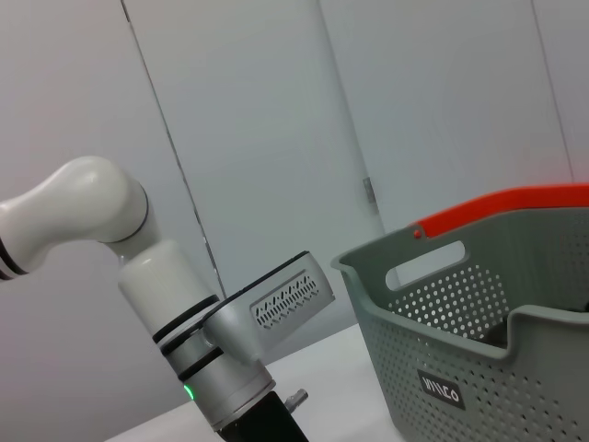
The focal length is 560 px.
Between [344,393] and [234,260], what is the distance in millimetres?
325

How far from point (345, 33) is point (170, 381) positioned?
0.634 m

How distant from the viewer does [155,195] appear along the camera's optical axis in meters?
0.901

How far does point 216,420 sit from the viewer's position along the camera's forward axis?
0.435 metres

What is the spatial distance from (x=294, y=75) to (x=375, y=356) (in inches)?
21.33

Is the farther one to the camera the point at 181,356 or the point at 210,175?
the point at 210,175

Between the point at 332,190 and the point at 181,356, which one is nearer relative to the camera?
the point at 181,356

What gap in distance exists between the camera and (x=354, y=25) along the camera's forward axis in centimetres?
85.5

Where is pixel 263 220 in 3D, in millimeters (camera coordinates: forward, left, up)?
(947, 62, 4)

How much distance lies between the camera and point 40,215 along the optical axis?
44.6 centimetres

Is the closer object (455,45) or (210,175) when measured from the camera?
(455,45)

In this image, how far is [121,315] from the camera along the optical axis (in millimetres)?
906

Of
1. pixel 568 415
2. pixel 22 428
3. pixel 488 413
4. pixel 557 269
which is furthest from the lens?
pixel 22 428

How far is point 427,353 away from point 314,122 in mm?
579

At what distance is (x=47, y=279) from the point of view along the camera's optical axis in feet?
2.865

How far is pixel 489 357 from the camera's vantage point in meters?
0.367

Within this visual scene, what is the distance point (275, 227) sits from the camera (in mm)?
953

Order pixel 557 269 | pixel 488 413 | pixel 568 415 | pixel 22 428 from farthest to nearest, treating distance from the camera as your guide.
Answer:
pixel 22 428, pixel 557 269, pixel 488 413, pixel 568 415

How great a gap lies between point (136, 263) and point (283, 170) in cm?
51.2

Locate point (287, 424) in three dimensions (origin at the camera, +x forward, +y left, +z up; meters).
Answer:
(0.445, 0.010, -0.160)

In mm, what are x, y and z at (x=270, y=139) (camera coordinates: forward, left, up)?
(936, 51, 140)

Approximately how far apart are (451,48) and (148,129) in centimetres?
47.5

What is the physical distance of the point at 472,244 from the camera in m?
0.660
